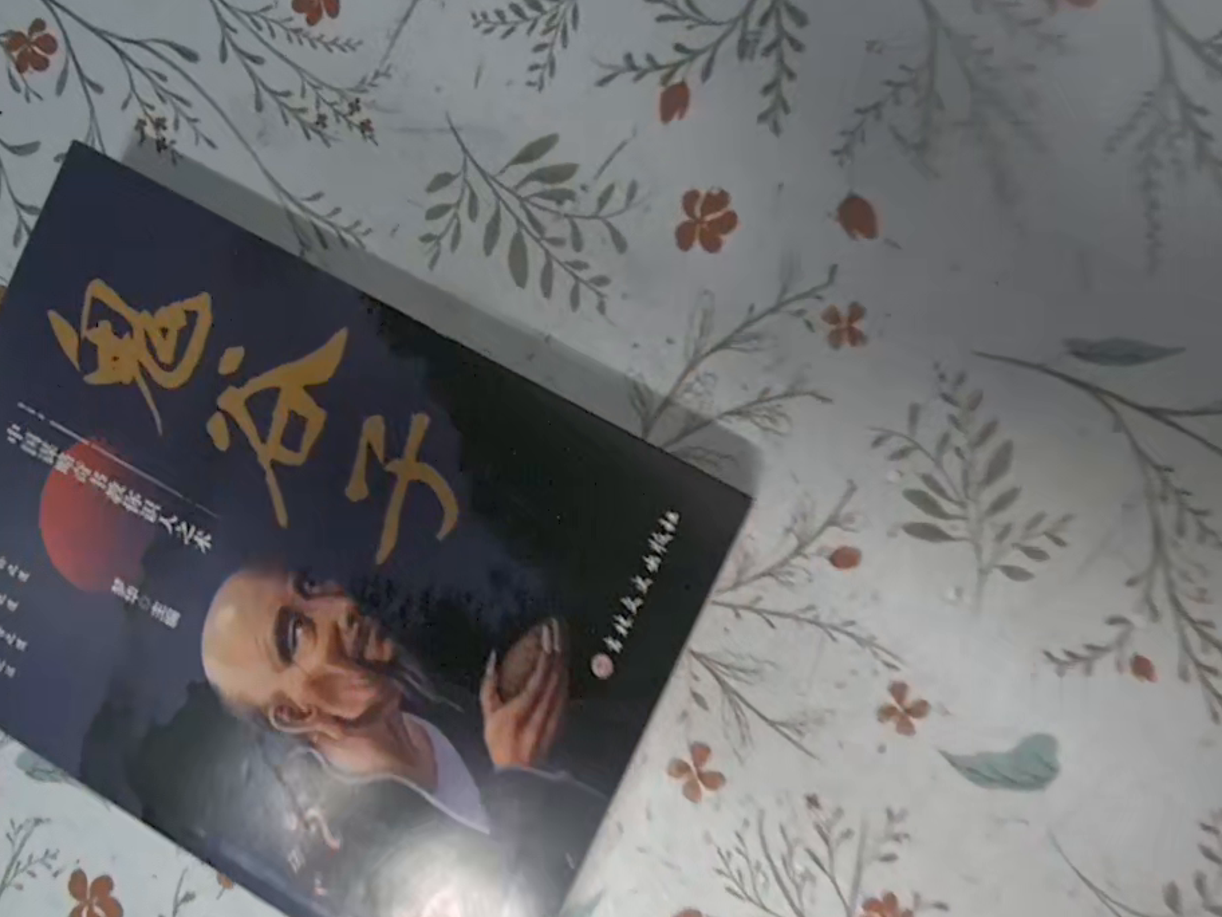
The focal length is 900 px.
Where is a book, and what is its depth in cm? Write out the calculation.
Position in the image: (291, 567)
Opposite edges: (159, 830), (425, 327)
Span in pixels = sqrt((425 - 159)^2 + (830 - 327)^2) = 569 px
True span ≈ 14.6 cm
Distance from the camera = focal length * true span / span in pixels = 900 * 14.6 / 569 = 23.1 cm
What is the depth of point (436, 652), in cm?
23.5
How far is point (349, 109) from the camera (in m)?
0.26
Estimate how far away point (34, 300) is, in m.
0.25
